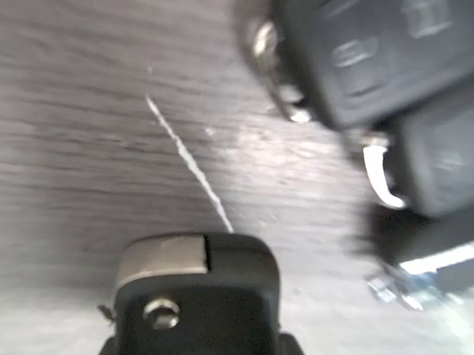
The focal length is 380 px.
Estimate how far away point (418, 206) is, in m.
0.091
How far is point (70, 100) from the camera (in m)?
0.083
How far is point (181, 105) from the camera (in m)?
0.087
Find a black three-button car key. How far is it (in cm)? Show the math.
Position in the image: (199, 285)
Opposite edges: (118, 346), (275, 346)
Size in the image = 275 - 118 = 157 px
True size: about 3.1 cm
Distance = focal length * true size / size in the image = 380 * 3.1 / 157 = 7.5 cm
